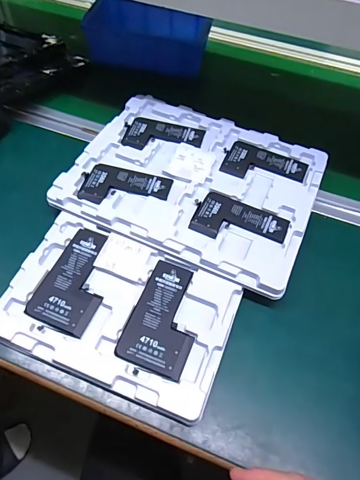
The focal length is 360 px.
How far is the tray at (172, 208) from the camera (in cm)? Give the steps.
Endpoints: (53, 181), (288, 280)
Actual span ≈ 30.4 cm
Apparent span = sqrt((288 - 53)^2 + (280 - 181)^2) = 255 px
Depth = focal length * actual span / apparent span = 360 * 30.4 / 255 = 42.9 cm
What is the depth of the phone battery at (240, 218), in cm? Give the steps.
Endpoints: (196, 208), (283, 241)
Actual span ≈ 10.3 cm
Apparent span = sqrt((283 - 196)^2 + (241 - 208)^2) = 93 px
Depth = focal length * actual span / apparent span = 360 * 10.3 / 93 = 39.9 cm
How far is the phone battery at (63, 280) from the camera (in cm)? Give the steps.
Endpoints: (103, 235), (50, 326)
Actual span ≈ 10.8 cm
Apparent span = sqrt((103 - 50)^2 + (326 - 235)^2) = 105 px
Depth = focal length * actual span / apparent span = 360 * 10.8 / 105 = 37.0 cm
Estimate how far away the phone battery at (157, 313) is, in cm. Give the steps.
Endpoints: (187, 269), (144, 369)
Actual span ≈ 10.5 cm
Apparent span = sqrt((187 - 144)^2 + (369 - 269)^2) = 109 px
Depth = focal length * actual span / apparent span = 360 * 10.5 / 109 = 34.7 cm
